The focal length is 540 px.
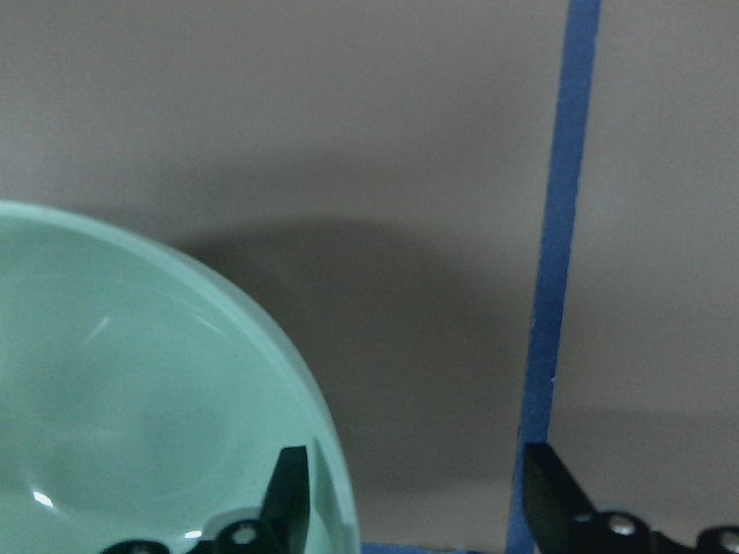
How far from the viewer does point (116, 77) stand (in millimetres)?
170

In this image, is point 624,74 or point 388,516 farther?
point 388,516

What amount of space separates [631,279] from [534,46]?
0.263ft

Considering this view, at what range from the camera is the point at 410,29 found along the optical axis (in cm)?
16.6

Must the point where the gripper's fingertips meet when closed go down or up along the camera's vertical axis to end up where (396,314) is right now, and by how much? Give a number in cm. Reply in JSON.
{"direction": "up", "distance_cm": 4.6}

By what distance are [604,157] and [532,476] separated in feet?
0.326

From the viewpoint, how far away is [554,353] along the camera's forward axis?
177 mm

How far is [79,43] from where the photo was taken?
169mm

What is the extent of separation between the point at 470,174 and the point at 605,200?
0.044 metres

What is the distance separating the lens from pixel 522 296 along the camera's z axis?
175mm

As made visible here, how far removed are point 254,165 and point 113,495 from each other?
0.120m

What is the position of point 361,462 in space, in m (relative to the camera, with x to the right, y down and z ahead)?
(-0.004, 0.063, 0.184)

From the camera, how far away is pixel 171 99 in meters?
0.171

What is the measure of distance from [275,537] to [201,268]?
0.300 feet

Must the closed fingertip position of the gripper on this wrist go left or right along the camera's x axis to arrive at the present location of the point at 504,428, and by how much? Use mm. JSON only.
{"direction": "right", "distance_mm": 32}

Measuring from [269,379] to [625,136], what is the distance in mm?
137

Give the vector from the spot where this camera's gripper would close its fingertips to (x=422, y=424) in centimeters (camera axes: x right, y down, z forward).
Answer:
(0.4, -0.8, 2.1)

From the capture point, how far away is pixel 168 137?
0.566 feet

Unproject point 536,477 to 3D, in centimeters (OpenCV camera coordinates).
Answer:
(4.4, 5.3, 14.2)

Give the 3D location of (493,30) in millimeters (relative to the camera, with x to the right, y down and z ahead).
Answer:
(37, -77, 165)

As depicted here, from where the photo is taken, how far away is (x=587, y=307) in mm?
175

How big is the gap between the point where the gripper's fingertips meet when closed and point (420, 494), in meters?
0.030

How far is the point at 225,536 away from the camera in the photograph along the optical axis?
0.107m
